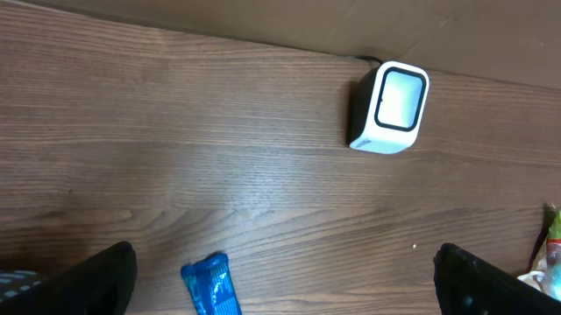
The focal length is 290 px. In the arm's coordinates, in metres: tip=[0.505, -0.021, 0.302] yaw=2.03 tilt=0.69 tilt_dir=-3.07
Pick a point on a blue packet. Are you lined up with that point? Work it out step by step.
Blue packet: at (205, 276)
Spot straight below the gripper: (213, 220)
Offset right in the picture ≈ -0.008 m
Offset up in the picture ≈ -0.068 m
Picture right, in the arm's axes = (cos(yaw), sin(yaw)) = (cos(2.03), sin(2.03)) = (-0.443, 0.896)
Picture up, in the arm's axes = (-sin(yaw), cos(yaw)) = (-0.896, -0.443)
Move = offset right · picture right + offset up · picture up = -0.008 · (-0.443, 0.896) + (-0.068) · (-0.896, -0.443) = (0.064, 0.023) m
Target = tip + move = (0.505, -0.021) + (0.064, 0.023) = (0.569, 0.002) m
Length of the move = √(0.064² + 0.023²) = 0.068 m
Lined up (within 0.02 m)? 0.068 ≥ 0.02, so no
